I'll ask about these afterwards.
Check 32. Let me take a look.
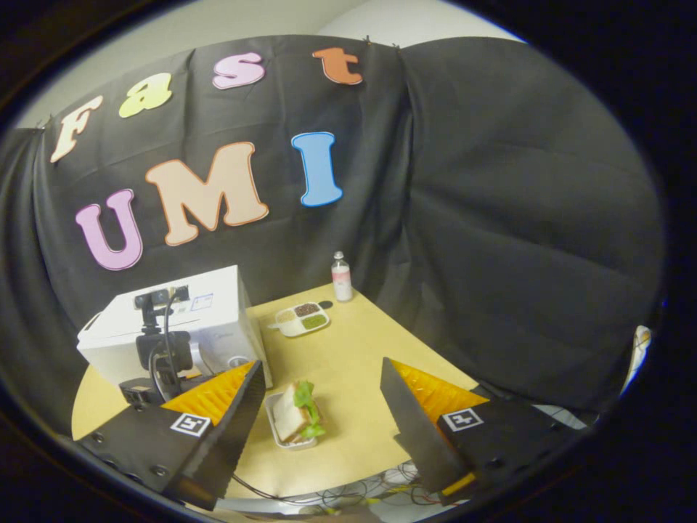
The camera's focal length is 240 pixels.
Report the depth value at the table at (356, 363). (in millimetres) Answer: 514
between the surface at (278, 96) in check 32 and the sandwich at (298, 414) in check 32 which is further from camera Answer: surface at (278, 96) in check 32
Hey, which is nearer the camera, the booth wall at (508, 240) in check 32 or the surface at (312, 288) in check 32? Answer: booth wall at (508, 240) in check 32
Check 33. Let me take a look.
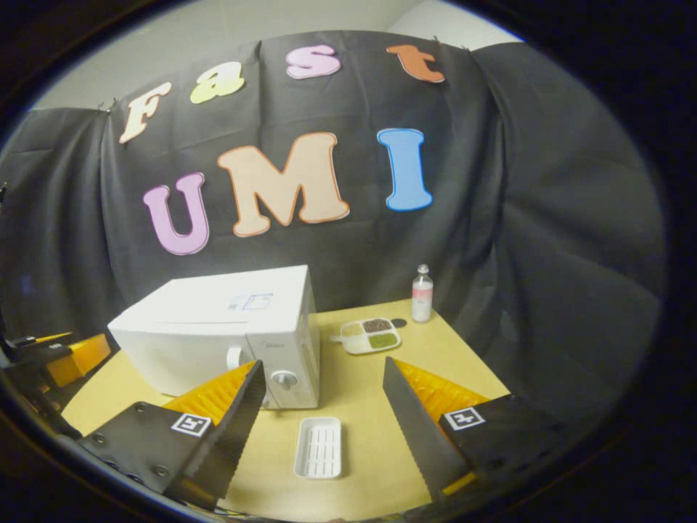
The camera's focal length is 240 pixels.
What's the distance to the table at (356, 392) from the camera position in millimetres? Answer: 419
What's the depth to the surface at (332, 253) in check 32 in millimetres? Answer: 888
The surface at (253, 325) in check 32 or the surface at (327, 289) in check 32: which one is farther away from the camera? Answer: surface at (327, 289) in check 32
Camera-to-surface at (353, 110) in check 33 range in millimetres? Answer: 582
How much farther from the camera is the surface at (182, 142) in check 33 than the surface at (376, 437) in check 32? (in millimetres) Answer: 232
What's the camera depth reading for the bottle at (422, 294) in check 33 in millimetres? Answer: 632
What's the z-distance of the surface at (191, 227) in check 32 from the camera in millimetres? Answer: 623
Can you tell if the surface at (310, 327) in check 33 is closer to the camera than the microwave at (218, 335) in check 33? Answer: No.
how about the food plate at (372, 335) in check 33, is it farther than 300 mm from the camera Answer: Yes.
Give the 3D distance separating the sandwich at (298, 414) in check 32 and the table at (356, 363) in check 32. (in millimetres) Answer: 253
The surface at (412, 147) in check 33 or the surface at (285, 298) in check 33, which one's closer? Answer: surface at (285, 298) in check 33
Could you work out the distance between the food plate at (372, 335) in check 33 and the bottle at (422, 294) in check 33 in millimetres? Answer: 192
